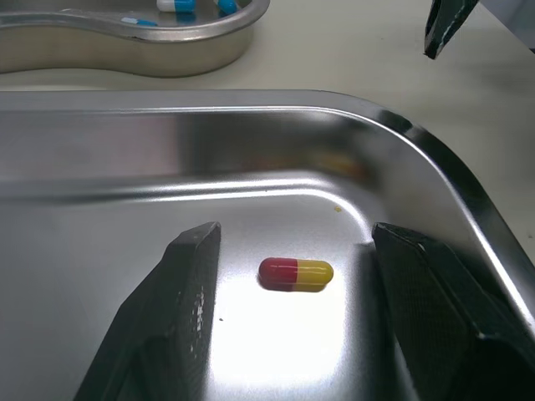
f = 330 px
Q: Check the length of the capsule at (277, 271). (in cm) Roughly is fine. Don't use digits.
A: two centimetres
